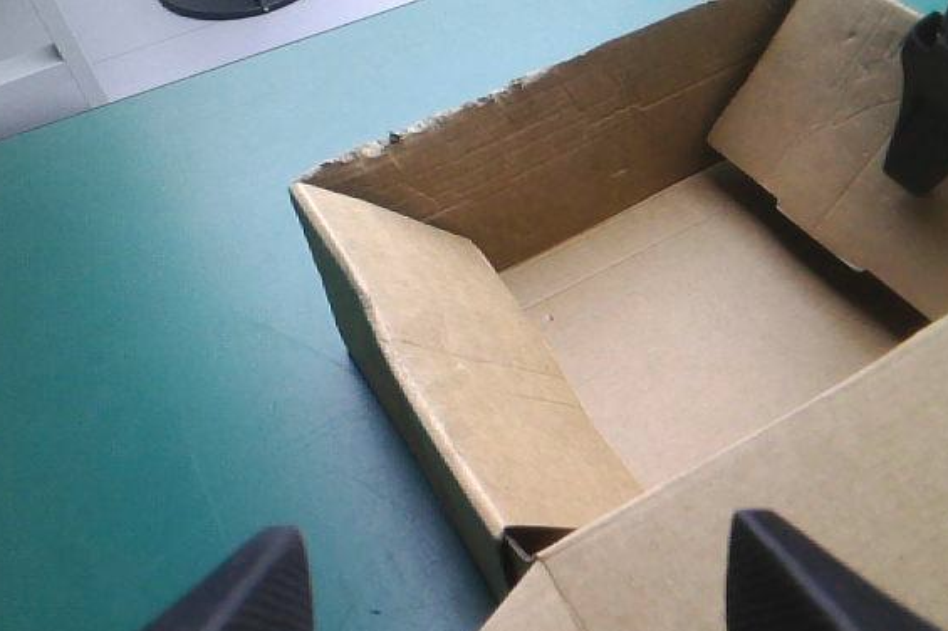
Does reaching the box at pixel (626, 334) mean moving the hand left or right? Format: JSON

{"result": "right"}

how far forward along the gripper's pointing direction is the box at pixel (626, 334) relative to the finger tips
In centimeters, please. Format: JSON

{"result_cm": 28.6}

